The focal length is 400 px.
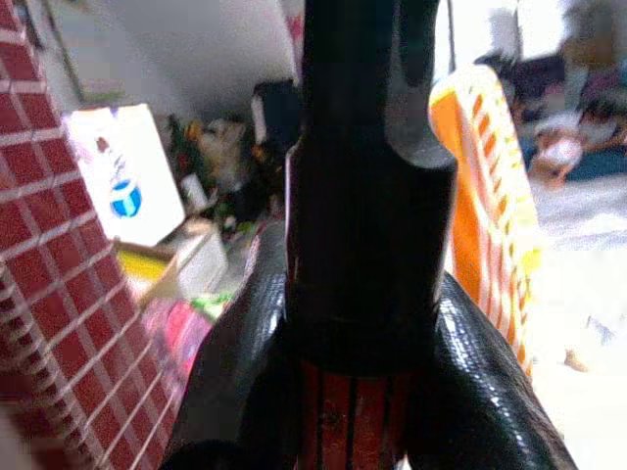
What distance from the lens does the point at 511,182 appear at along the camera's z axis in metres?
0.896

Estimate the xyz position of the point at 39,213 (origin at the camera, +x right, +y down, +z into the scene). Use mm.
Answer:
(-289, -20, 414)

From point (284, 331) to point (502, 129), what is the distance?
92.8 centimetres

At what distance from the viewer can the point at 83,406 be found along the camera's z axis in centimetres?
43.2

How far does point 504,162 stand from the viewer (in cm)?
86.0

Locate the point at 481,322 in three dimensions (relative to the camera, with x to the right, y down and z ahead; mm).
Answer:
(27, 15, 64)

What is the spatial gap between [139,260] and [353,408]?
110.9 cm

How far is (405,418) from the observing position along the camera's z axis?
0.207 ft

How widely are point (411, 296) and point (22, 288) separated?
0.442 meters

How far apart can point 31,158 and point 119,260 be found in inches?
6.68

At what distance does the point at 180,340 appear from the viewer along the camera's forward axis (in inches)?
32.00

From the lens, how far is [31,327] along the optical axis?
0.385m

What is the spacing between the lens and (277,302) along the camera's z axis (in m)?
0.066

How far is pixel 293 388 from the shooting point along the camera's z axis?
6.1 centimetres

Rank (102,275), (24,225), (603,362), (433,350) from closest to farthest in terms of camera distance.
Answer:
(433,350) < (24,225) < (102,275) < (603,362)

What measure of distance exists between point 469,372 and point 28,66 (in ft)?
1.771

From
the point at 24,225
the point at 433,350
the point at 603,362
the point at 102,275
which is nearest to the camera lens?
the point at 433,350

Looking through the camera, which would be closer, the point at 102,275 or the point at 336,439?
the point at 336,439

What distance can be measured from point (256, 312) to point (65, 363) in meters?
0.454

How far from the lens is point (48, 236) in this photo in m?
0.420

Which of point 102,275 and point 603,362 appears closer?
point 102,275

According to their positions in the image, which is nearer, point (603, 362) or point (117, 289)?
point (117, 289)

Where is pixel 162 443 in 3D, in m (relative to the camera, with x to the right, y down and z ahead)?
(-0.220, 0.302, 0.567)
